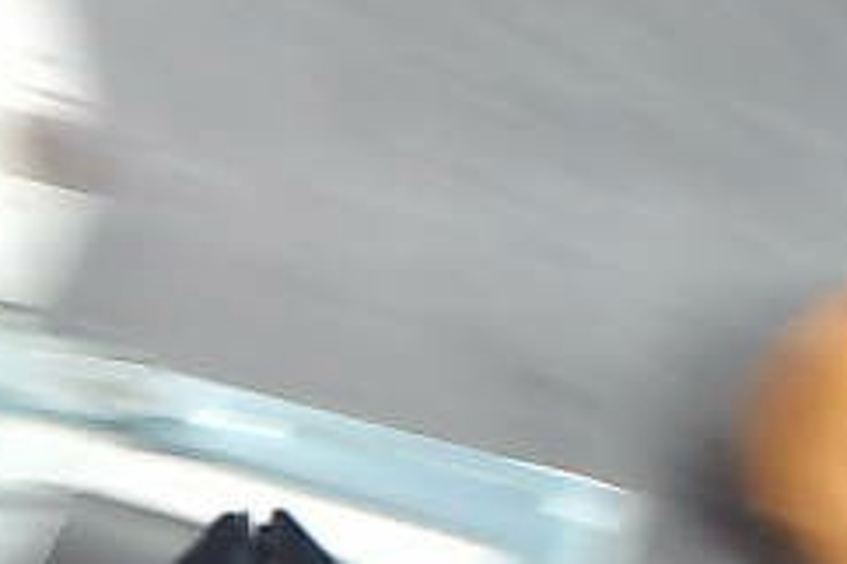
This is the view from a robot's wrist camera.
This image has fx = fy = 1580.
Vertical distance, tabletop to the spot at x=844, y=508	4.0 cm
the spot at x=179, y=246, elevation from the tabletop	0.0 cm
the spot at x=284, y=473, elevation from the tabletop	4.3 cm
